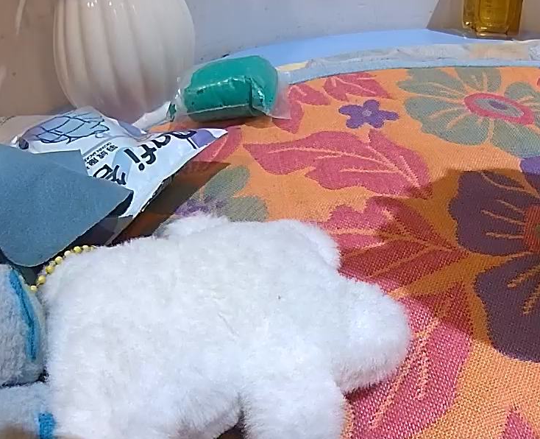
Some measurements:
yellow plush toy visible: Nope
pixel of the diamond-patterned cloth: Not in frame
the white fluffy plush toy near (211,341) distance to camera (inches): 3.7
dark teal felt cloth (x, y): (12,201)
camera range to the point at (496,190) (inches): 6.6
